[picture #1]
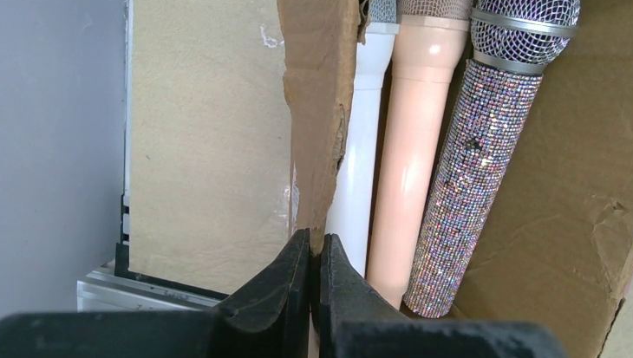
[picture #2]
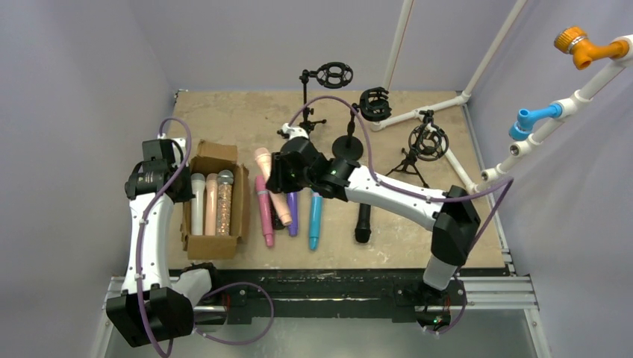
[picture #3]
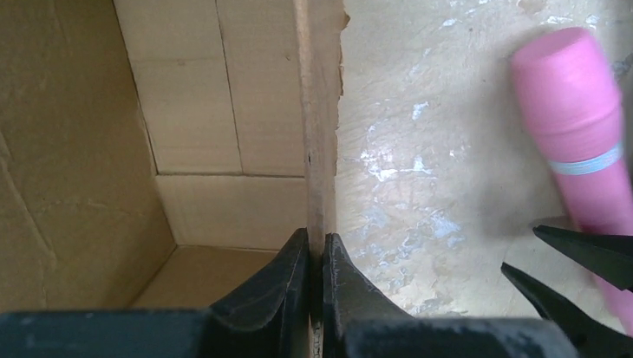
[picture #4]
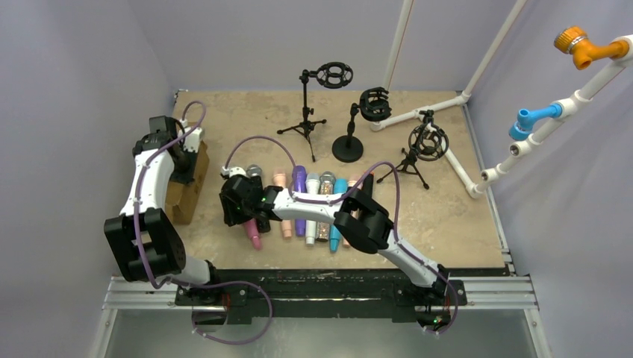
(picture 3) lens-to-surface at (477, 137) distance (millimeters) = 229
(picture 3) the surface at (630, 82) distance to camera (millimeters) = 199
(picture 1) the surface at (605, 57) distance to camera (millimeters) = 186
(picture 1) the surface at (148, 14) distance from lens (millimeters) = 293
